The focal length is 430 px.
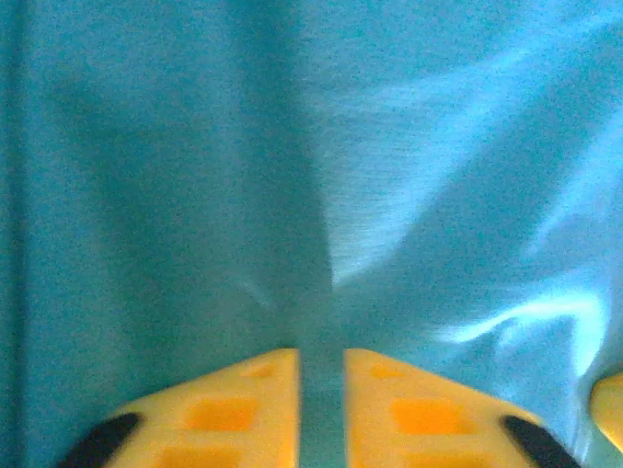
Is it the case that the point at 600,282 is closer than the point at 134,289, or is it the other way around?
the point at 134,289

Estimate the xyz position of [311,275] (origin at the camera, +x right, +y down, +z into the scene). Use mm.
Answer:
(0, 9, 93)

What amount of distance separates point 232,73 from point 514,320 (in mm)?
109

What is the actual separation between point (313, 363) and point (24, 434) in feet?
0.180

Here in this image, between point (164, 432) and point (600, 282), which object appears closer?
point (164, 432)

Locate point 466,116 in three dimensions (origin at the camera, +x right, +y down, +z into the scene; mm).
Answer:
(39, -29, 106)

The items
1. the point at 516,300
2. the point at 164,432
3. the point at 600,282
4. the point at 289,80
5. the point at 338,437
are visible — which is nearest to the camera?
the point at 164,432

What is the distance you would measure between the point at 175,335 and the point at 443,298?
0.222ft

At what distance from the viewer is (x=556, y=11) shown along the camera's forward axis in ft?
0.373

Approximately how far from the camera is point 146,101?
2.86 inches

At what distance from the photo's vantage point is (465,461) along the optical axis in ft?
0.191

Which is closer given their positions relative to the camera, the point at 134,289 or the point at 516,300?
the point at 134,289

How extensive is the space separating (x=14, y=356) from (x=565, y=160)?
0.474 ft

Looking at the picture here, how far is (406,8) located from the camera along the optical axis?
0.088 metres

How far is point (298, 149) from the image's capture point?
0.087 m

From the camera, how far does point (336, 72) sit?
86 mm

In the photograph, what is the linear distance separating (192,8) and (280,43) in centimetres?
1.7

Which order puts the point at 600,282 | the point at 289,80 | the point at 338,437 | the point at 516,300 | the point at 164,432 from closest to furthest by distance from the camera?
the point at 164,432 → the point at 289,80 → the point at 338,437 → the point at 516,300 → the point at 600,282

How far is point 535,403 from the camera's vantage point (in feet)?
0.479

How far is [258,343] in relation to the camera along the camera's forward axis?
0.090m

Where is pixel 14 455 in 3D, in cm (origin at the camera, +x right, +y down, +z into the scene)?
(-4.8, 3.5, 6.8)

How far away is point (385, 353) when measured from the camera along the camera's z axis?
105 mm

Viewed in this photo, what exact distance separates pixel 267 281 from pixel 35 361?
0.138 ft
